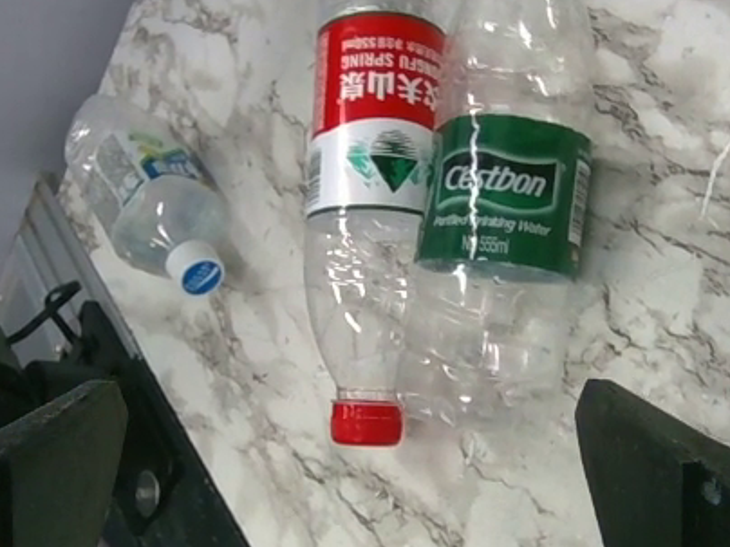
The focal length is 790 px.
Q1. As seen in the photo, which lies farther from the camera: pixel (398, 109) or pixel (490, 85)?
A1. Pixel (398, 109)

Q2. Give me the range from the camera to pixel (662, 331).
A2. 11.4 in

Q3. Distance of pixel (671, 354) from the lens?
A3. 11.3 in

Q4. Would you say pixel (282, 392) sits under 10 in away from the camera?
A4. No

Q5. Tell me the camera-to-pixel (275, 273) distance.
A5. 18.6 in

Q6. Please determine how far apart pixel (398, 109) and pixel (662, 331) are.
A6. 5.7 in

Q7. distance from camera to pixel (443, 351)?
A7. 12.2 in

